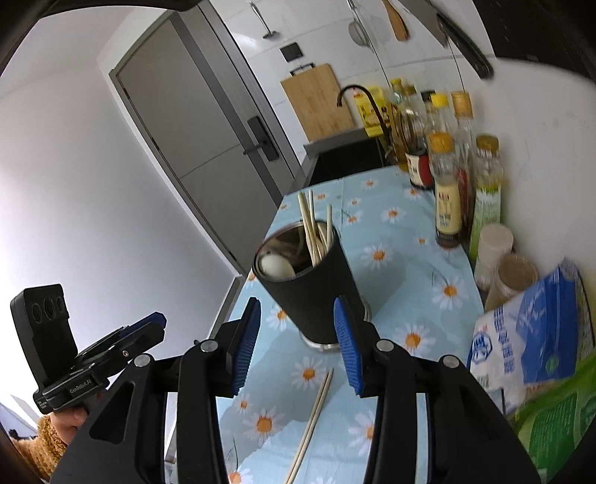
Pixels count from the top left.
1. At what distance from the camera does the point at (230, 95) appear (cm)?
101.9 cm
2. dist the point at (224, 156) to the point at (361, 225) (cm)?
111.6 cm
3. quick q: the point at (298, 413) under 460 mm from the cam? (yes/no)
Yes
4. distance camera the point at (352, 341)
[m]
0.084 m
